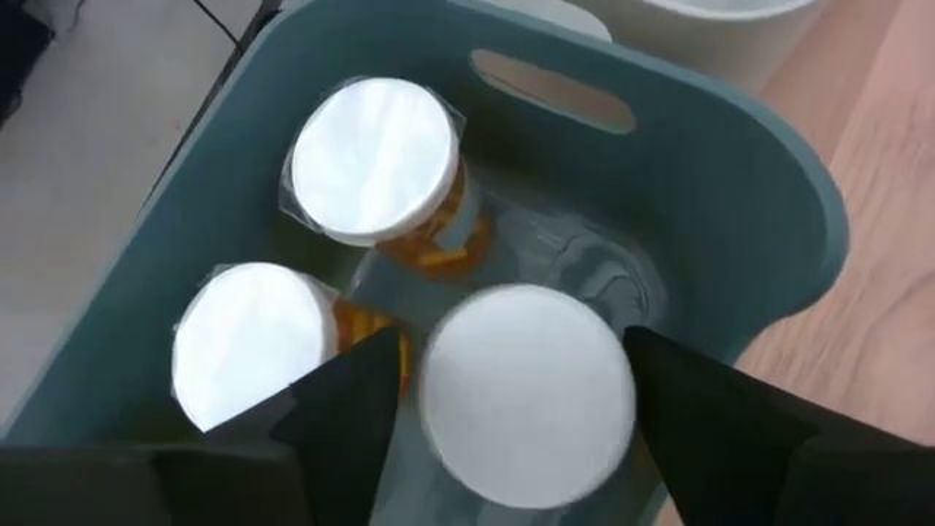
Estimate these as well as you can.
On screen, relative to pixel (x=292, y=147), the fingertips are lower.
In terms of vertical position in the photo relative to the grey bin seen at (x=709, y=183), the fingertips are further down.
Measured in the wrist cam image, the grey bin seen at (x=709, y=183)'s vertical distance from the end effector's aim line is 4 centimetres up.
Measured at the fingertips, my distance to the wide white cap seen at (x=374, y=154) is 6 centimetres.
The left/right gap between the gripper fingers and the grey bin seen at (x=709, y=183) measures 4 centimetres to the right.
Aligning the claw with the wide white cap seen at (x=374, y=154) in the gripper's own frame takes 3 centimetres to the left and 4 centimetres up.
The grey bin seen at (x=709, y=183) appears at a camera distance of 11 centimetres.
